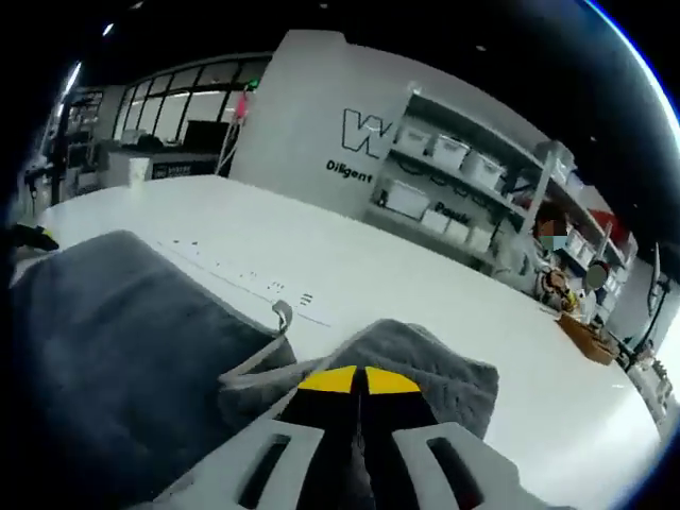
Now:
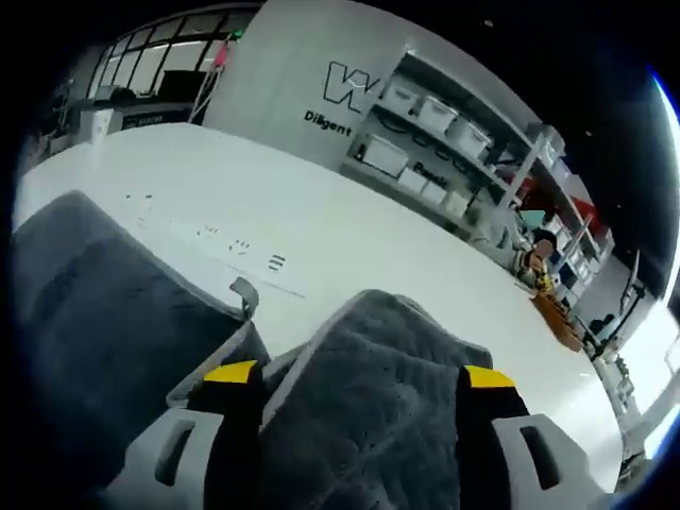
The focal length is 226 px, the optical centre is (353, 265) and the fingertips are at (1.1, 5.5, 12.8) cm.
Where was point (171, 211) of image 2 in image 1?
[215, 256]
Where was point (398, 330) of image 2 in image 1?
[407, 349]
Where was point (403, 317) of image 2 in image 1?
[411, 339]
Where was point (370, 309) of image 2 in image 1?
[382, 333]
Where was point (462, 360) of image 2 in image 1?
[466, 374]
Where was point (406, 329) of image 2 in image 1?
[413, 349]
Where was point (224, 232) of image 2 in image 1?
[262, 275]
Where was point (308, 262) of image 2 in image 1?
[336, 297]
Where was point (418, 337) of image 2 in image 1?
[424, 355]
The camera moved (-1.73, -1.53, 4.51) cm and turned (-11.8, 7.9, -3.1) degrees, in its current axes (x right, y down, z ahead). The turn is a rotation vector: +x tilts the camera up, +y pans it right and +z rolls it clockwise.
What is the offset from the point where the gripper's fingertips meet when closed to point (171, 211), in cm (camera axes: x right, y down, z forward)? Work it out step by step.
In image 1: (215, 256)
Lens distortion: too large to triangulate
Estimated depth ≈ 19.6 cm
Right of the camera ≈ -21.4 cm
Down from the camera ≈ -6.3 cm
From the fingertips = (right, down, depth) − fingertips = (-21.4, -6.3, 19.6) − (1.1, 5.5, 12.8) = (-22.5, -11.8, 6.8) cm
Would closing now pinch that exact spot? no
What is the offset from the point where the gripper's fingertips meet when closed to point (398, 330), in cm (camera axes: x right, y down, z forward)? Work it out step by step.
In image 1: (407, 349)
Lens distortion: too large to triangulate
Estimated depth ≈ 19.8 cm
Right of the camera ≈ 4.2 cm
Down from the camera ≈ 6.0 cm
From the fingertips = (right, down, depth) − fingertips = (4.2, 6.0, 19.8) − (1.1, 5.5, 12.8) = (3.1, 0.5, 7.0) cm
Would closing now pinch that exact spot? no
